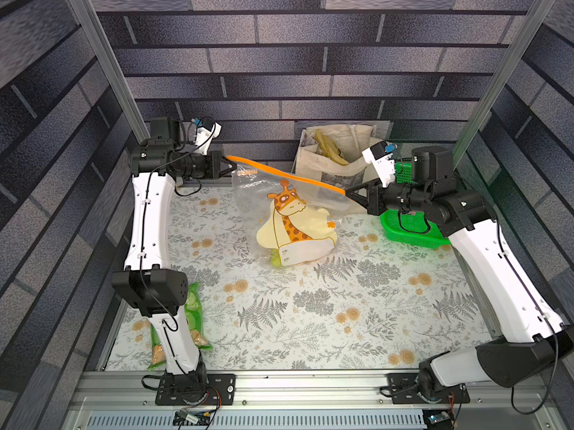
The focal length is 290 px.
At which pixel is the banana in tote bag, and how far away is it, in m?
(328, 148), 0.965 m
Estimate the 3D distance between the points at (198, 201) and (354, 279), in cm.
68.7
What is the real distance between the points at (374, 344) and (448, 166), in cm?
56.7
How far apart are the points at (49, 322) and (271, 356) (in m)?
0.547
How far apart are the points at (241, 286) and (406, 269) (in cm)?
56.4
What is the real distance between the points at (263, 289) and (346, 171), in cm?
46.5
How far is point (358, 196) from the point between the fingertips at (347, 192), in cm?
2.8
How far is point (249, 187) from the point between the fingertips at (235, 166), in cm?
7.3
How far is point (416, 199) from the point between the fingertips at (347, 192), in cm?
16.9
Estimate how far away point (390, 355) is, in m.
0.809
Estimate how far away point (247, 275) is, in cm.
97.1
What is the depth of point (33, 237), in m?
0.617
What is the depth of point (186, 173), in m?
0.648
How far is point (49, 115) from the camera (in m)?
0.659
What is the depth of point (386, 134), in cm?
109.8
